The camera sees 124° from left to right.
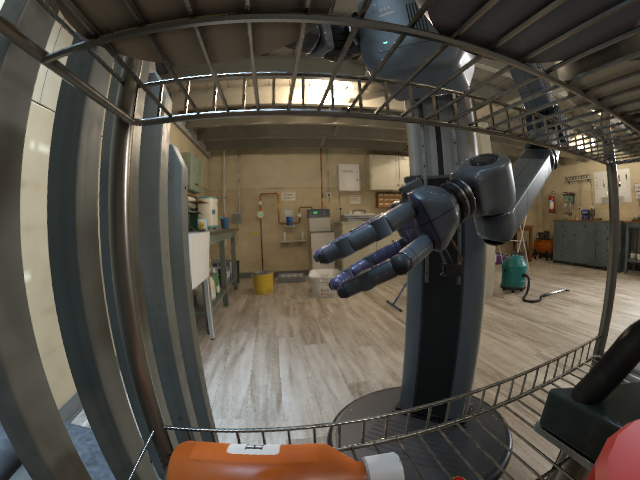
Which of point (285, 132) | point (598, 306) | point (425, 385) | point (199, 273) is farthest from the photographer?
point (285, 132)

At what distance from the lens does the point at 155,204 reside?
1.327 feet

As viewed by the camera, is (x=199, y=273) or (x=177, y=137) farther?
(x=177, y=137)

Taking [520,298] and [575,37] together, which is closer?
[575,37]

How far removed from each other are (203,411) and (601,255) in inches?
238.91

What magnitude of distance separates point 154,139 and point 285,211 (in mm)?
4524

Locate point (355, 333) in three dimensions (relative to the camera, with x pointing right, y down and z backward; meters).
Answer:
(0.287, 0.757, -2.302)

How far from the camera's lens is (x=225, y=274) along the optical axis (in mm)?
3109

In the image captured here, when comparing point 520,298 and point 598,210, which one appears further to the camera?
point 598,210

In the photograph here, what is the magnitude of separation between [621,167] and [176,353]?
671.5 centimetres

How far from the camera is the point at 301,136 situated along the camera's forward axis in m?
3.93

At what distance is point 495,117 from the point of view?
2.69m

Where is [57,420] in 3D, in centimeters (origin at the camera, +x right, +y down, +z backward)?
(-19.5, 13.4, -12.8)

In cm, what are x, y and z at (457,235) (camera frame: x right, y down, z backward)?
(37.1, -1.2, -73.8)

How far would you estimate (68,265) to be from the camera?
19.5 centimetres

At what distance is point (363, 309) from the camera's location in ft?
9.70

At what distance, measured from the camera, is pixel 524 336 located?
183.0cm

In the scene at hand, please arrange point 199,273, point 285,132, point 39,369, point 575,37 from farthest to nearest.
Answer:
point 285,132, point 199,273, point 39,369, point 575,37

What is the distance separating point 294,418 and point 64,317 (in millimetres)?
1270

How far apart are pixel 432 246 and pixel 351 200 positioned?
15.784ft

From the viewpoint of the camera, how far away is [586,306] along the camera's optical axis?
2.15m

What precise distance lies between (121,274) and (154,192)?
26.8 cm

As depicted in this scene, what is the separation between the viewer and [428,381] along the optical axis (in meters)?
0.80
